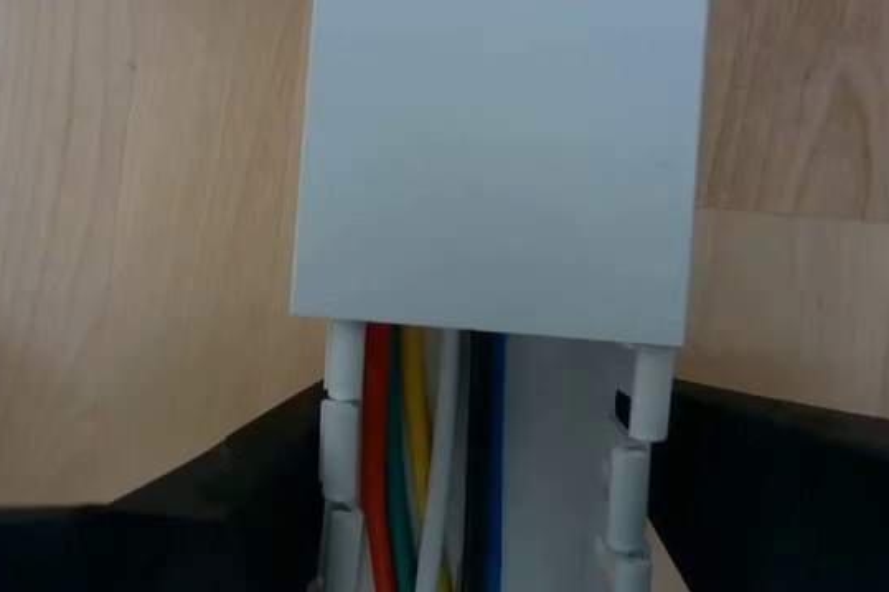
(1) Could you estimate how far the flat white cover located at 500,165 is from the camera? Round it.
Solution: 7 cm.
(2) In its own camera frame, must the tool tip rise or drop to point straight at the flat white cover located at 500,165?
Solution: Up.
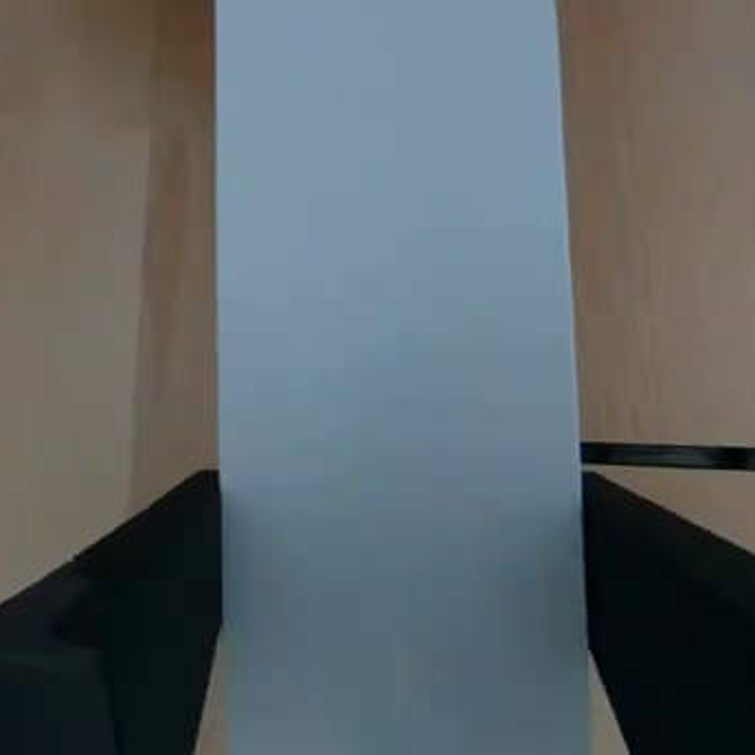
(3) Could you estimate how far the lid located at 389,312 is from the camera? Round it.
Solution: 10 cm.
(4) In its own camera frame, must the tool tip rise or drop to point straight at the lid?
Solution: Up.
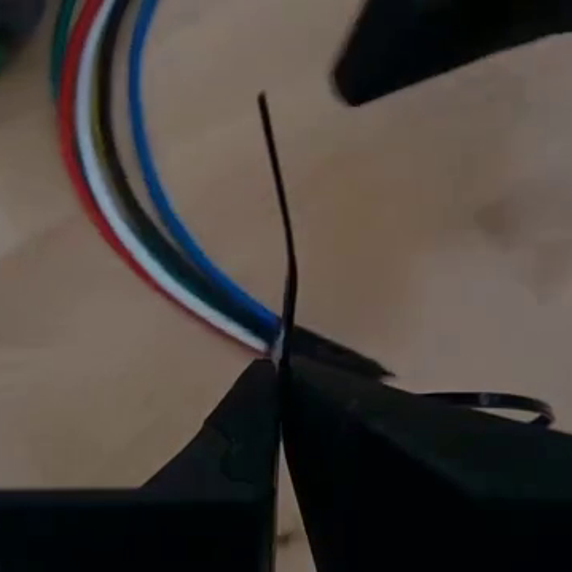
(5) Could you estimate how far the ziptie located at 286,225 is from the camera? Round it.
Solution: 20 cm.
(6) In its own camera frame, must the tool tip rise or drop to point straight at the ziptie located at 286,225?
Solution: Up.
